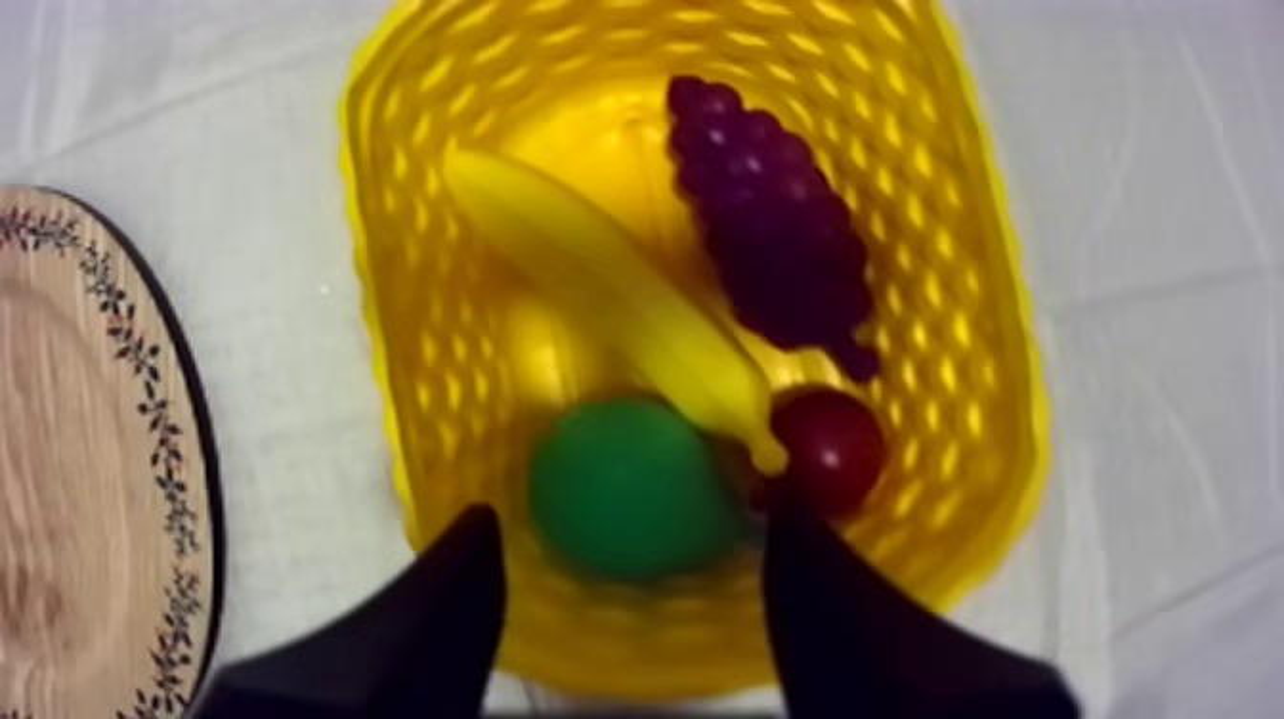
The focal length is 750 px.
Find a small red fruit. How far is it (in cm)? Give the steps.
Position in the image: (835, 450)
Edges: (793, 393), (868, 495)
Size in pixels = √((868 - 793)² + (495 - 393)²) = 127 px
Actual size ≈ 4.5 cm
Depth = focal length · actual size / size in pixels = 750 · 4.5 / 127 = 26.6 cm
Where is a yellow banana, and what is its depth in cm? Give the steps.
Position in the image: (618, 303)
Edges: (473, 154), (759, 440)
Size in pixels = √((759 - 473)² + (440 - 154)²) = 404 px
Actual size ≈ 13.9 cm
Depth = focal length · actual size / size in pixels = 750 · 13.9 / 404 = 25.8 cm
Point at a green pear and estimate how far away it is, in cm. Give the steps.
Position in the image: (631, 486)
Edges: (528, 490), (734, 490)
Size in pixels = 734 - 528 = 206 px
Actual size ≈ 6.6 cm
Depth = focal length · actual size / size in pixels = 750 · 6.6 / 206 = 24.0 cm
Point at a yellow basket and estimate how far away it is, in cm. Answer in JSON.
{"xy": [958, 345], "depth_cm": 23.5}
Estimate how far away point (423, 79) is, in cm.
20.8
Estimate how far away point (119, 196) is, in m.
0.27
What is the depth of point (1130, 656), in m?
0.30
